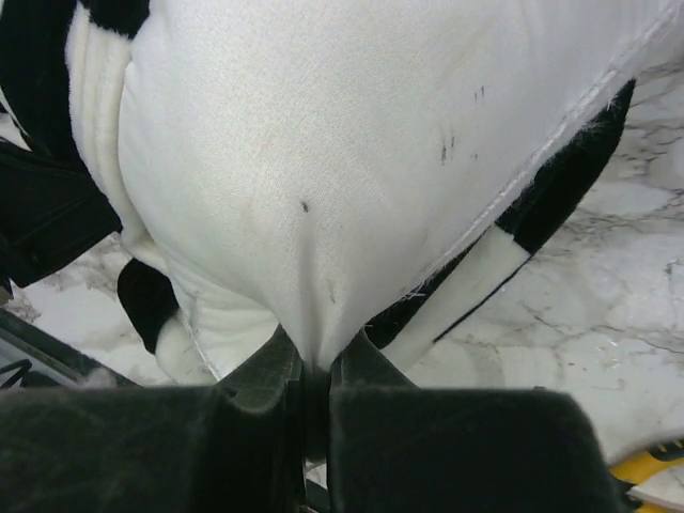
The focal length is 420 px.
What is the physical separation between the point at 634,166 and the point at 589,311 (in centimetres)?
10.9

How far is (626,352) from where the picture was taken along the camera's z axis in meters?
0.286

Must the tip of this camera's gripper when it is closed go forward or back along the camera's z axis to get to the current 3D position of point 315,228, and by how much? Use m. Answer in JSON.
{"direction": "back", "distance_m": 0.069}

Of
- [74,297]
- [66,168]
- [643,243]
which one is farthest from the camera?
[74,297]

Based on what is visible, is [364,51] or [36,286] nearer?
[364,51]

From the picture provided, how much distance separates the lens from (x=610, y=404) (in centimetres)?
28.5

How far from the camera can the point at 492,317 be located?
320mm

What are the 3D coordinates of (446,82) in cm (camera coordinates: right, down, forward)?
(2.0, -3.5, 8.3)

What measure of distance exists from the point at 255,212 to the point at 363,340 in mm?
43

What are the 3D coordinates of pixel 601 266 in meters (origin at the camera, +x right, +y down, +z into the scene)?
(0.183, 0.005, 0.298)

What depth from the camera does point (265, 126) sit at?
0.263 ft

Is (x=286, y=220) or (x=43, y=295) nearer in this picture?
(x=286, y=220)

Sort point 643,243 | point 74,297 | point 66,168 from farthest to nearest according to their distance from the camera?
1. point 74,297
2. point 643,243
3. point 66,168

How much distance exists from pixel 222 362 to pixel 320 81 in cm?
11.4

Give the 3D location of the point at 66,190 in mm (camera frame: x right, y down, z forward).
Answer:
(-151, -37, 224)

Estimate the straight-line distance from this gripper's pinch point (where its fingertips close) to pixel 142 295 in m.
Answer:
0.141

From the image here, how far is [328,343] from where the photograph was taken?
87mm

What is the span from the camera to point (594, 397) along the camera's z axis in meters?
0.290

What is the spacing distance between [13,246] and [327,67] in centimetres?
20.9

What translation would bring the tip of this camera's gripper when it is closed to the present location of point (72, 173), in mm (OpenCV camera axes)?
(-141, -66, 73)

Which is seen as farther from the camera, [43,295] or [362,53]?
[43,295]

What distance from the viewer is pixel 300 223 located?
0.080 metres

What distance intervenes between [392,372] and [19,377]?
56.5 cm

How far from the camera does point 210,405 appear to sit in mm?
39

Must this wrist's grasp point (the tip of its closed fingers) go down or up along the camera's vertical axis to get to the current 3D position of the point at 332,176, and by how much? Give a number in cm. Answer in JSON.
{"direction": "up", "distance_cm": 3.5}

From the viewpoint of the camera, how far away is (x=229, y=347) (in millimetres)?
155

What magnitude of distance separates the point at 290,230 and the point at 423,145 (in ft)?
0.105
